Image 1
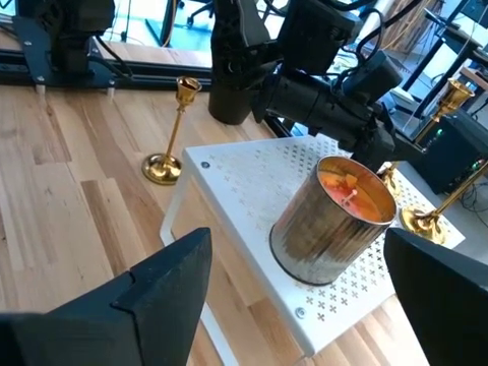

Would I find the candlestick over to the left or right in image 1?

Left

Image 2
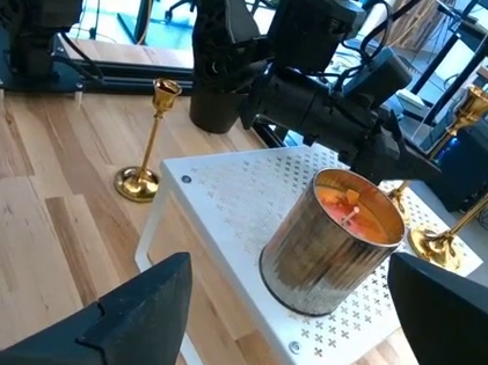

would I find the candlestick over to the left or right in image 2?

Left

